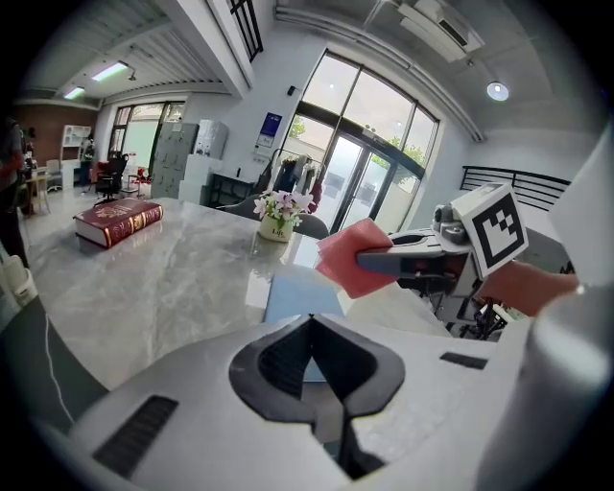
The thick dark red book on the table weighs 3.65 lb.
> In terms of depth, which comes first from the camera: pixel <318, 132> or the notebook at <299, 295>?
The notebook at <299, 295>
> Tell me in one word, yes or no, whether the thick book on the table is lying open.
No
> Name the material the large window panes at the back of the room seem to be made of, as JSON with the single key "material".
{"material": "glass"}
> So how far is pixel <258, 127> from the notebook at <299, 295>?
331 cm
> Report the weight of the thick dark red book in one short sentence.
The thick dark red book weighs 3.65 lb.
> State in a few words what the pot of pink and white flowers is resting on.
On the marble-look table
